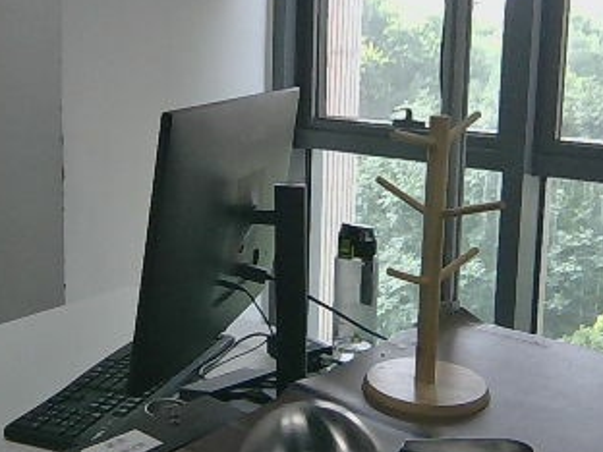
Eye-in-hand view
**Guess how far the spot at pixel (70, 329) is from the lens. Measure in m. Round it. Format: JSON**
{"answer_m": 1.6}

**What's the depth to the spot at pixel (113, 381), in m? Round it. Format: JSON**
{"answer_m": 1.3}

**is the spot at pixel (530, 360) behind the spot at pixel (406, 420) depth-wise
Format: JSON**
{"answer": true}

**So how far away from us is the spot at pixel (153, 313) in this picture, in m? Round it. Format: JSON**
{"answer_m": 1.0}

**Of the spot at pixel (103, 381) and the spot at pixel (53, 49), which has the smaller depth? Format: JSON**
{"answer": "spot at pixel (103, 381)"}

